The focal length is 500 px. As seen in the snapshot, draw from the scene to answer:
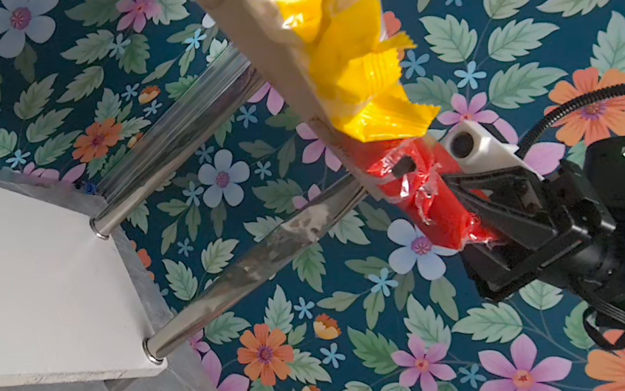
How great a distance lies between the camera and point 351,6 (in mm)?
170

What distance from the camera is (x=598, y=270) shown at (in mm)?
446

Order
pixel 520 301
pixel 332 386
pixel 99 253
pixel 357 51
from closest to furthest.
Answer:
pixel 357 51 < pixel 99 253 < pixel 520 301 < pixel 332 386

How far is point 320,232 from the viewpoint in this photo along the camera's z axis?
19.28 inches

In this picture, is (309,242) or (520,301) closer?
(309,242)

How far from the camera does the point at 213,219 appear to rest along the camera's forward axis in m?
0.824

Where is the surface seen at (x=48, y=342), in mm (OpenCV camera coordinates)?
(-224, 118, 376)

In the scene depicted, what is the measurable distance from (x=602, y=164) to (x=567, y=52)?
0.284m

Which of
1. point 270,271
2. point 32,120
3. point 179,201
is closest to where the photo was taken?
point 270,271

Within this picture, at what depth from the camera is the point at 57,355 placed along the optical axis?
0.375 metres

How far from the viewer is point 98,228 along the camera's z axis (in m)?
0.563

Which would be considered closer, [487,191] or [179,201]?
[487,191]

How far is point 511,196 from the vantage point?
41.6 centimetres

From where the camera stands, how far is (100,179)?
808 millimetres

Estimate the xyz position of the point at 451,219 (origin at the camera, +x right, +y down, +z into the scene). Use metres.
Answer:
(0.093, 0.019, 0.397)

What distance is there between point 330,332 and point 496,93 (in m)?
0.377

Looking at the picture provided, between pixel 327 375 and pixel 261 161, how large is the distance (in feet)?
1.078

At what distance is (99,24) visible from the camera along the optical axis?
1.807 feet

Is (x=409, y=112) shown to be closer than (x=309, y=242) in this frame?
Yes

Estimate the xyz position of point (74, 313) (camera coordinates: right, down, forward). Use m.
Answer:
(-0.227, 0.106, 0.432)

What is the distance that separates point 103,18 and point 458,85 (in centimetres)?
47.2

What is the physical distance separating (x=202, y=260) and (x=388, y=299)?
0.980 ft

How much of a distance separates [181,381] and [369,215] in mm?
355
